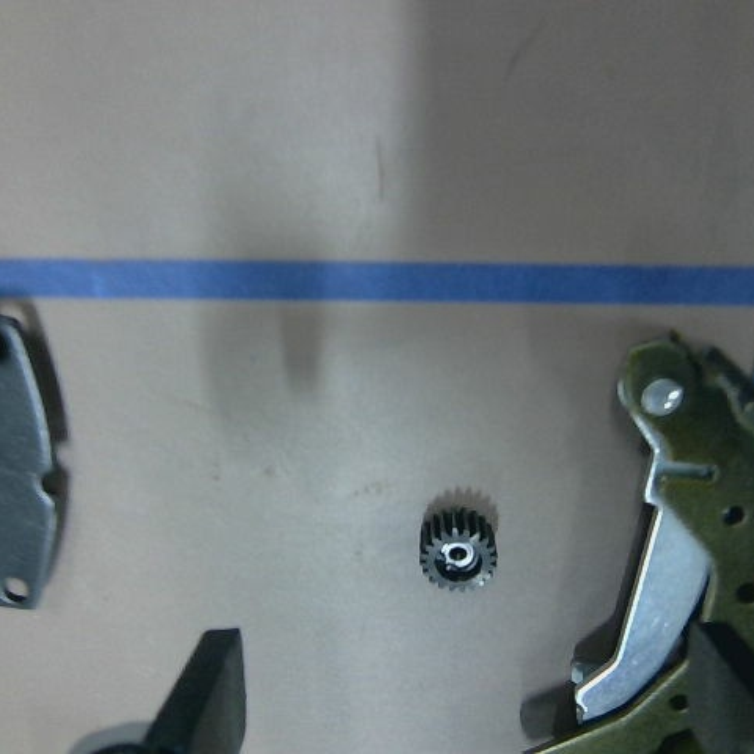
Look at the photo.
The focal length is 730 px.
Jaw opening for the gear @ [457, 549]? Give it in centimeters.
roughly 2.0 centimeters
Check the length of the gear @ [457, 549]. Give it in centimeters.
roughly 2.9 centimeters
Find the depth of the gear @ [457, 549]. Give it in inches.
roughly 8.1 inches
